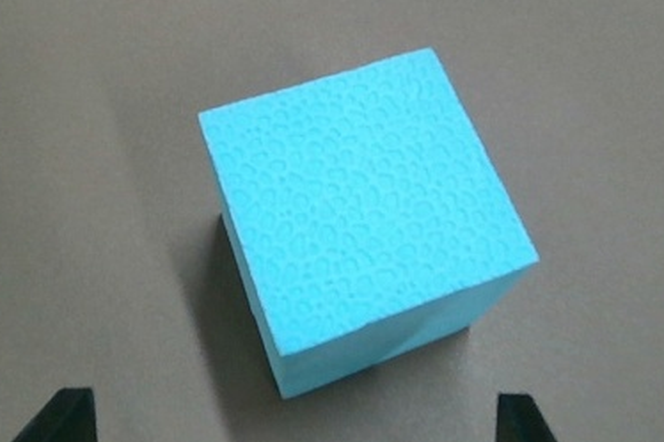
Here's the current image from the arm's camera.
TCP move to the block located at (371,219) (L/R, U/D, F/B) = Right 2 cm / up 5 cm / back 1 cm.
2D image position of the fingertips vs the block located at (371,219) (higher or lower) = Lower.
